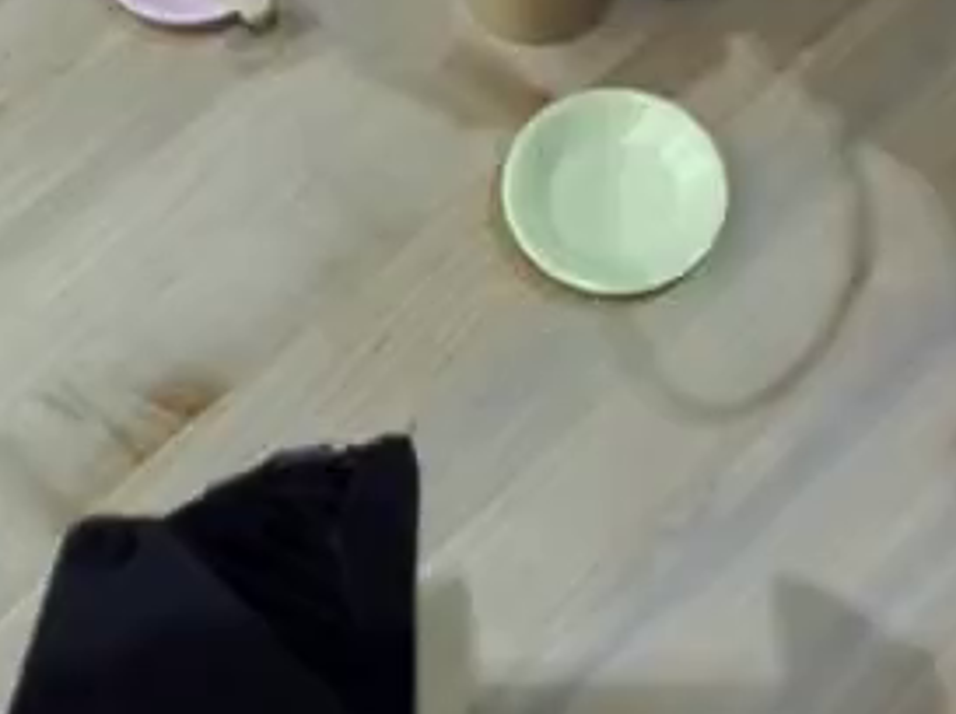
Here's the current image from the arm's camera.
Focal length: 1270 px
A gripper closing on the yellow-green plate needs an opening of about 7.9 cm.
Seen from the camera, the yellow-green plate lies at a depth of 46.1 cm.
